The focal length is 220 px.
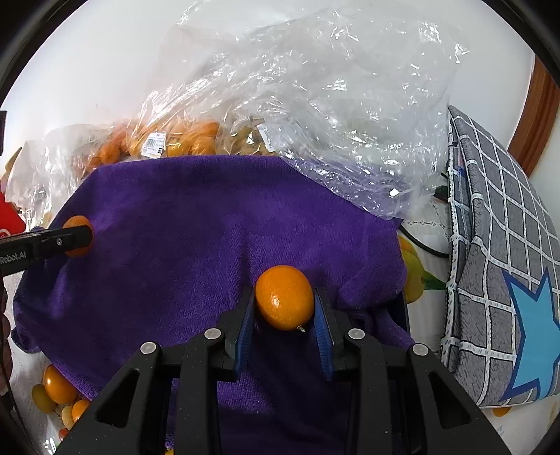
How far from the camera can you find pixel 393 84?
0.122 metres

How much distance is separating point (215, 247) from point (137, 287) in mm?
70

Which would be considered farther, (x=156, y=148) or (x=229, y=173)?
(x=156, y=148)

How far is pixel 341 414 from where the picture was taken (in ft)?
0.266

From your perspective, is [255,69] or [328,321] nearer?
[328,321]

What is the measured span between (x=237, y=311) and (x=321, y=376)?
0.059m

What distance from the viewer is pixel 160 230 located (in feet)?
0.547

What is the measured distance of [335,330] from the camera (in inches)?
3.08

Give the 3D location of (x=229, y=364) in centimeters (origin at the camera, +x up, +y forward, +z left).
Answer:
(-4.4, 6.4, 1.9)

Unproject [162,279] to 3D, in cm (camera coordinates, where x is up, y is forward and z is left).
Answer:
(-3.0, 13.7, 8.8)

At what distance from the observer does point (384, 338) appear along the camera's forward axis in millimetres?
95

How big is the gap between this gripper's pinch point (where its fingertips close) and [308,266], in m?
0.028

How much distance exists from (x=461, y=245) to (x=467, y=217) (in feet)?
0.100

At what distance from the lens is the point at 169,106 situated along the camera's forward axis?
9.57 inches

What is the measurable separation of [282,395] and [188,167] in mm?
200

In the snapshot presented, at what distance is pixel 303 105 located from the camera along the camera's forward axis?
0.183 metres

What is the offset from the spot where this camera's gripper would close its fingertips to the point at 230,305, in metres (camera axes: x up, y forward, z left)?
(-0.005, -0.003, 0.035)

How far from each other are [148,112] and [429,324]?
1.414 ft

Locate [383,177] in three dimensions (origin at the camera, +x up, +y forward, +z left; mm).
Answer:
(46, 147, -75)

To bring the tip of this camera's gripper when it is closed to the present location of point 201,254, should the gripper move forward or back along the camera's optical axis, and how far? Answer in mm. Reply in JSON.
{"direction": "forward", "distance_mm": 22}

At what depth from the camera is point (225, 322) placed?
0.272ft

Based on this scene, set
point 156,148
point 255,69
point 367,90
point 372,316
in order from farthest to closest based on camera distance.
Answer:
1. point 156,148
2. point 255,69
3. point 367,90
4. point 372,316

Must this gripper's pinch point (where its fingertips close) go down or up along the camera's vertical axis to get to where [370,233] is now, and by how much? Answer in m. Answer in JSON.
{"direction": "up", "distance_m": 0.040}

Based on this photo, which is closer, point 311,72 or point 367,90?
point 367,90

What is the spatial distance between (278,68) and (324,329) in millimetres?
250

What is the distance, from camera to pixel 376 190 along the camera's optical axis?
5.55 inches

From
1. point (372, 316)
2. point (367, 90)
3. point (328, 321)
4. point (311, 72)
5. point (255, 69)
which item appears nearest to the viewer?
point (328, 321)
